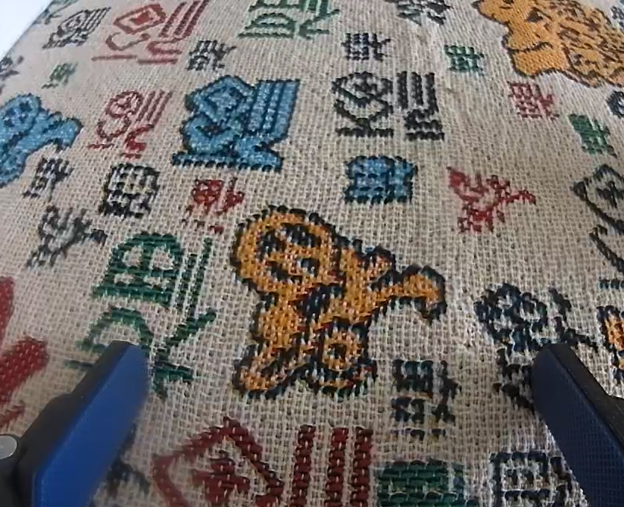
Depth comparison between the spot at column 82, row 103 and the spot at column 54, row 317: which is farther? the spot at column 82, row 103
What's the straight distance from the spot at column 220, row 399 over to the spot at column 28, row 215 (meters)? 0.098 m
Out of the spot at column 220, row 399 and the spot at column 182, row 223, which one is the farther away? the spot at column 182, row 223
How far does the camera sit from the spot at column 211, row 289 (meters)? 0.126 m
Report the point-to-point distance between the spot at column 182, row 223 and the spot at column 211, row 289. I need it in meters. 0.025 m
